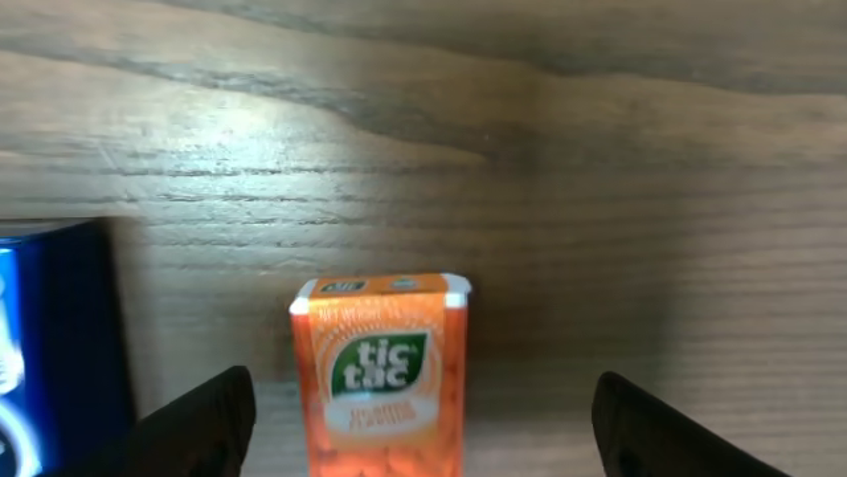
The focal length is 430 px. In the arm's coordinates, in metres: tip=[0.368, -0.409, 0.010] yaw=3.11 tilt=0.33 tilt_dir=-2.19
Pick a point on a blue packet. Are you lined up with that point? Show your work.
Blue packet: pixel (53, 350)
Where the gripper would land: (415, 398)
Error right in the image: about -0.077 m
Error up in the image: about 0.013 m
Image right, in the arm's axes = (cos(yaw), sin(yaw)) = (cos(3.11), sin(3.11)) = (-1.000, 0.032)
Image up, in the arm's axes = (-sin(yaw), cos(yaw)) = (-0.032, -1.000)
Move = error right * image right + error up * image up = -0.077 * (-1.000, 0.032) + 0.013 * (-0.032, -1.000) = (0.077, -0.015) m
Target = tip + move = (0.368, -0.409) + (0.077, -0.015) = (0.445, -0.424) m
Distance to move = sqrt(0.077^2 + (-0.015)^2) = 0.078 m
Lined up (within 0.02 m)? 0.078 >= 0.02, so no
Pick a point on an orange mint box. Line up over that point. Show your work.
Orange mint box: pixel (381, 386)
Where the gripper would land: (415, 398)
Error right in the image: about -0.008 m
Error up in the image: about 0.006 m
Image right, in the arm's axes = (cos(yaw), sin(yaw)) = (cos(3.11), sin(3.11)) = (-1.000, 0.032)
Image up, in the arm's axes = (-sin(yaw), cos(yaw)) = (-0.032, -1.000)
Move = error right * image right + error up * image up = -0.008 * (-1.000, 0.032) + 0.006 * (-0.032, -1.000) = (0.008, -0.006) m
Target = tip + move = (0.368, -0.409) + (0.008, -0.006) = (0.376, -0.415) m
Distance to move = sqrt(0.008^2 + (-0.006)^2) = 0.010 m
Lined up before the move (within 0.02 m)? 0.010 < 0.02, so yes
